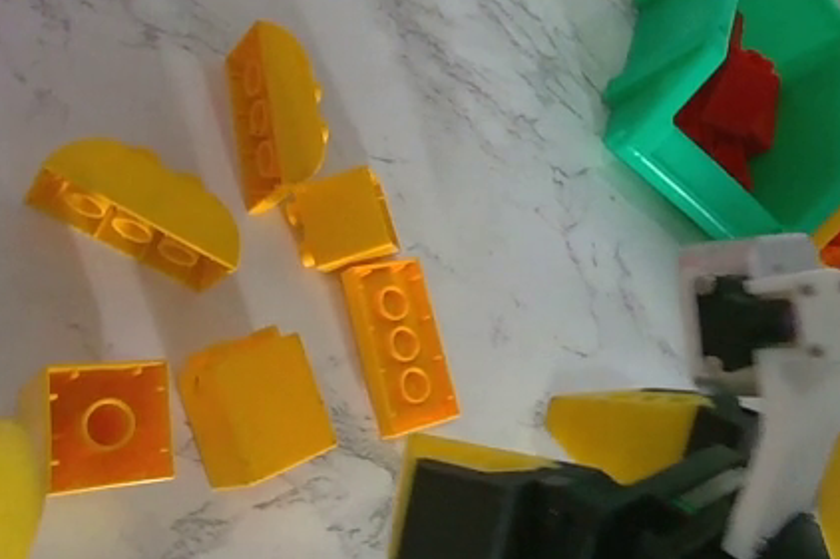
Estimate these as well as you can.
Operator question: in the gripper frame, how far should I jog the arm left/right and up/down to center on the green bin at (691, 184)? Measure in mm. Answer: Shift 133 millimeters to the right and 108 millimeters down.
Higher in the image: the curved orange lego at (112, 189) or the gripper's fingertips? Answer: In the image, the curved orange lego at (112, 189) appears higher than the gripper's fingertips.
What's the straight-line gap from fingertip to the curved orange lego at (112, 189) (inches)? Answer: I estimate 6.6 inches.
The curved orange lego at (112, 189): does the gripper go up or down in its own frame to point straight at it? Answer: Move down.
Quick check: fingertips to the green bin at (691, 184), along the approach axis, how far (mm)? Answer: That'd be 292 millimeters.
